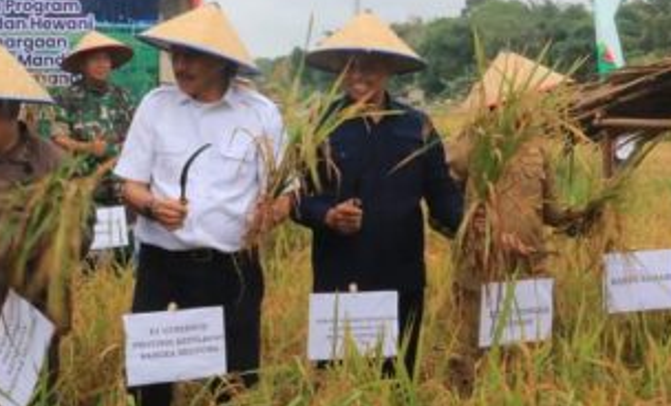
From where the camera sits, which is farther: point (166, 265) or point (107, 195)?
point (107, 195)

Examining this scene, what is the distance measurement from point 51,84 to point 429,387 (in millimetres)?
3814

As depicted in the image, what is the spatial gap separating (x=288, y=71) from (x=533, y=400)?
45.6 inches

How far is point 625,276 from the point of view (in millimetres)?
4097

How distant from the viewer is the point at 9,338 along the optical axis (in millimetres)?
3117

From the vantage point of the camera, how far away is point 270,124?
366 centimetres

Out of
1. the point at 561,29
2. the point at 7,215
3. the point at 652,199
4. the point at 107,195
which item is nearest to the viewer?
the point at 7,215

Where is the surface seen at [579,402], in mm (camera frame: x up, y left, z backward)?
(-500, -608, -3171)

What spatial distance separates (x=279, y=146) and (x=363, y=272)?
1.78 feet

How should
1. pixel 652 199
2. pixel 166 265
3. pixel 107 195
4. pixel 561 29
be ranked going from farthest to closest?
pixel 561 29, pixel 652 199, pixel 107 195, pixel 166 265

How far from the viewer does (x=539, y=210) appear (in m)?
4.11

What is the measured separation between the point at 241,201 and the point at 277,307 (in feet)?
5.03

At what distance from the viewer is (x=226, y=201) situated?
3584 millimetres

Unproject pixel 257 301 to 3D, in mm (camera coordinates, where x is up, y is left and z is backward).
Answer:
(-300, 240, -3749)

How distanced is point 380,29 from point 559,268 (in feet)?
4.09

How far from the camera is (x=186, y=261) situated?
3.61 metres

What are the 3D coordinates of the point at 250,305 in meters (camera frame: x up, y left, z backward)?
(-0.31, 0.26, -3.72)

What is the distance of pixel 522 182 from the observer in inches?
153

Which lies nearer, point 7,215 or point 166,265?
point 7,215

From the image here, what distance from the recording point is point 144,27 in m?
6.81

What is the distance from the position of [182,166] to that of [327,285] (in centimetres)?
64

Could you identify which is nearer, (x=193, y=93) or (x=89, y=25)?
(x=193, y=93)

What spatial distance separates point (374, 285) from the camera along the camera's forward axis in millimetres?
3872
